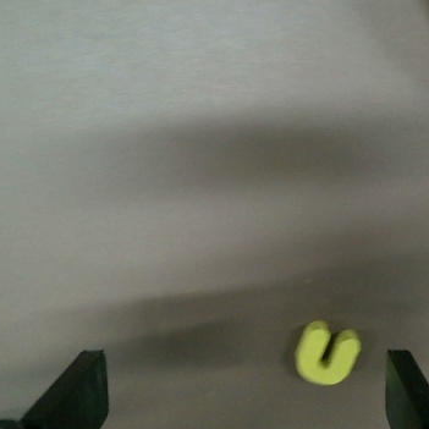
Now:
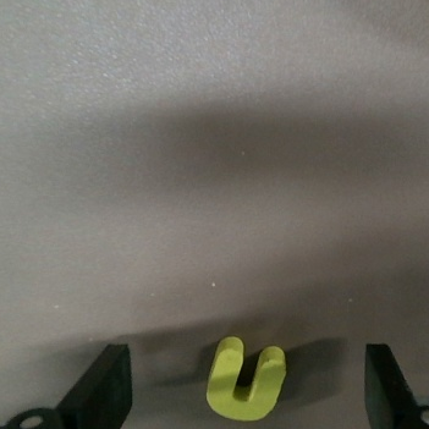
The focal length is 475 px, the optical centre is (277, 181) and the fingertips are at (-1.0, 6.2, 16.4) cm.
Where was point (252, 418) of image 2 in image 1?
[330, 382]
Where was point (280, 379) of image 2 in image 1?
[353, 355]
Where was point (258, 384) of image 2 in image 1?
[337, 357]
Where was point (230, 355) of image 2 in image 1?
[318, 334]
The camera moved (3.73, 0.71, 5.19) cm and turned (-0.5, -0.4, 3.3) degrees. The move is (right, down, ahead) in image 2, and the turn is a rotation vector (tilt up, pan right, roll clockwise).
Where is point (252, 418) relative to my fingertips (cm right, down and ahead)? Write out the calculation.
Same point in image 1: (330, 382)
Lens distortion: small
With the camera's turn undone = (330, 382) rotated by (0.5, 0.4, -3.3) degrees = (344, 374)
Shift in x = 344 − 252 = 92 px
Pixels from centre = 344 − 277 = 67 px
Depth = (focal length × move right − pixels from centre × move ahead) ÷ shift = (475 × 3.73 − 67 × 5.19) ÷ 92 = (1771.75 − 347.73) ÷ 92 = 1424.02 ÷ 92 = 15.5 cm
Right of the camera = (x − centre x) × depth ÷ focal length = (252 − 277) × 15.5 ÷ 475 = -0.8 cm
Down from the camera = (y − centre y) × depth ÷ focal length = (418 − 181) × 15.5 ÷ 475 = 7.7 cm
Offset = (right, down, depth) − fingertips = (-0.8, 7.7, 15.5) − (-1.0, 6.2, 16.4) = (0.2, 1.5, -0.9) cm
Between the fingers? maybe
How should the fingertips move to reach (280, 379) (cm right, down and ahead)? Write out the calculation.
Same point in image 1: (353, 355)
Lens distortion: small
With the camera's turn undone = (353, 355) rotated by (0.5, 0.4, -3.3) degrees = (366, 346)
Shift in x = 366 − 280 = 86 px
Pixels from centre = 366 − 277 = 89 px
Depth = (focal length × move right − pixels from centre × move ahead) ÷ shift = (475 × 3.73 − 89 × 5.19) ÷ 86 = (1771.75 − 461.91) ÷ 86 = 1309.84 ÷ 86 = 15.2 cm
Right of the camera = (x − centre x) × depth ÷ focal length = (280 − 277) × 15.2 ÷ 475 = 0.1 cm
Down from the camera = (y − centre y) × depth ÷ focal length = (379 − 181) × 15.2 ÷ 475 = 6.3 cm
Offset = (right, down, depth) − fingertips = (0.1, 6.3, 15.2) − (-1.0, 6.2, 16.4) = (1.1, 0.1, -1.2) cm
Between the fingers? yes
